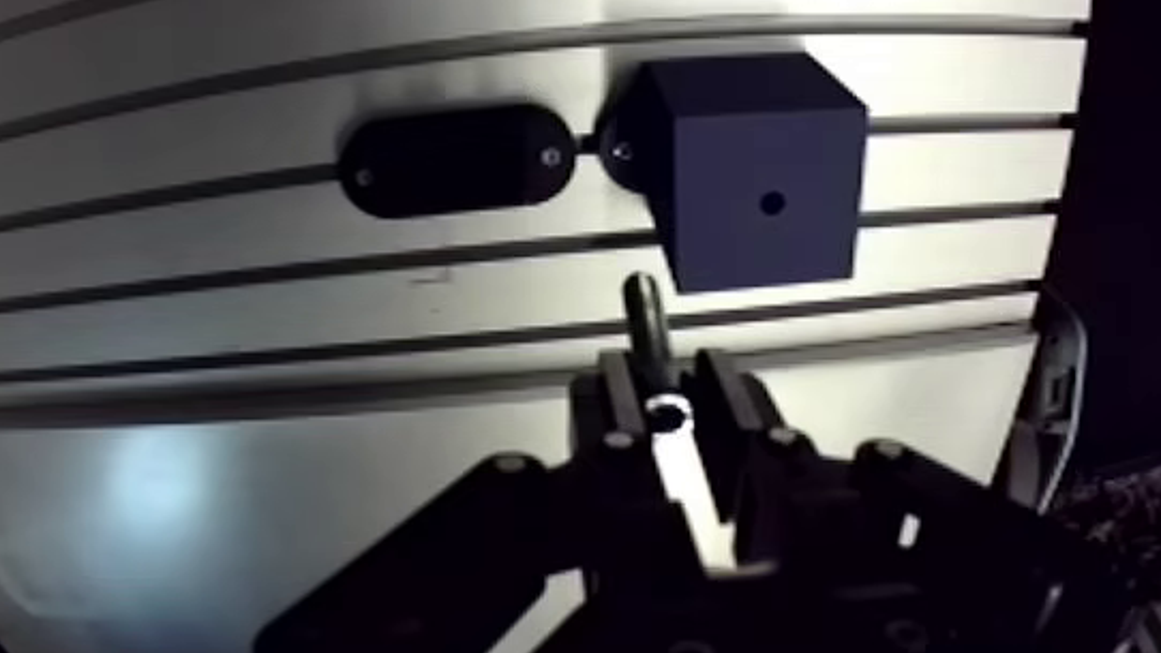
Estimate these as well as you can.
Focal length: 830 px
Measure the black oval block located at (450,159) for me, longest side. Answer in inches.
About 4.2 inches.
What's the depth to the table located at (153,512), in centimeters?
About 47.6 centimeters.
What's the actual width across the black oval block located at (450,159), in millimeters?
About 45 millimeters.
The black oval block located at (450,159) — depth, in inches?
About 13.6 inches.
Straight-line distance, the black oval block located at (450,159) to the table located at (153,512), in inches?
About 12.2 inches.
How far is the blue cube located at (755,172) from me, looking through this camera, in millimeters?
About 290 millimeters.
